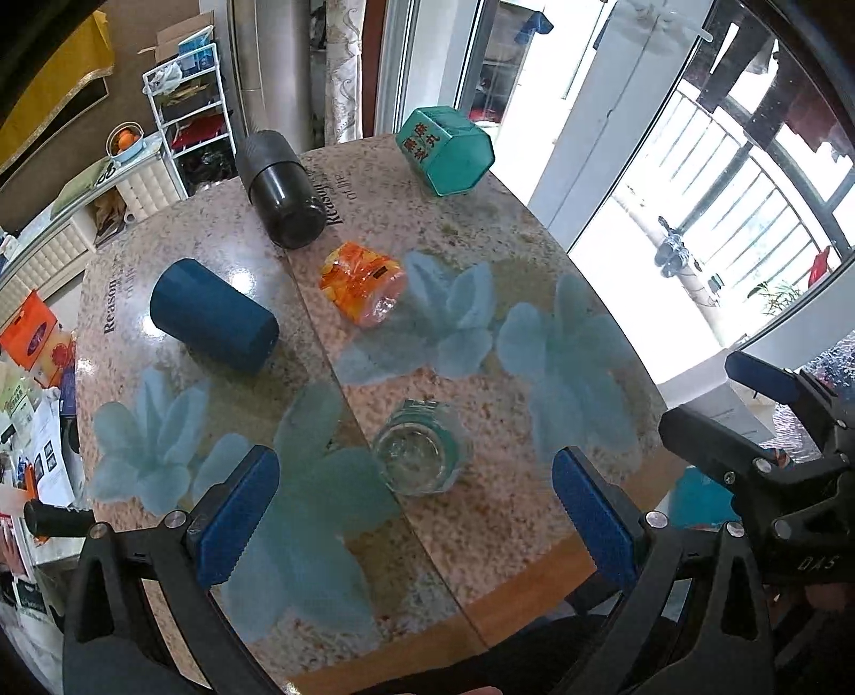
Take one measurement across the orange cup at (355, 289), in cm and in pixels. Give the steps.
Real span ≈ 6.1 cm
Endpoints: (341, 315), (377, 252)
Span in the image = √((377 - 341)² + (315 - 252)²) = 73 px
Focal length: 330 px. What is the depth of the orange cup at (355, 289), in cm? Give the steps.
Distance from the camera = focal length × real span / span in the image = 330 × 6.1 / 73 = 27.6 cm
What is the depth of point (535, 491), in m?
0.268
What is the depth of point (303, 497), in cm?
24.2
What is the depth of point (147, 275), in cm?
30.1
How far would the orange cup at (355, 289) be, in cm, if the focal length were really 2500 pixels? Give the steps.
Distance from the camera = focal length × real span / span in the image = 2500 × 6.1 / 73 = 208.9 cm
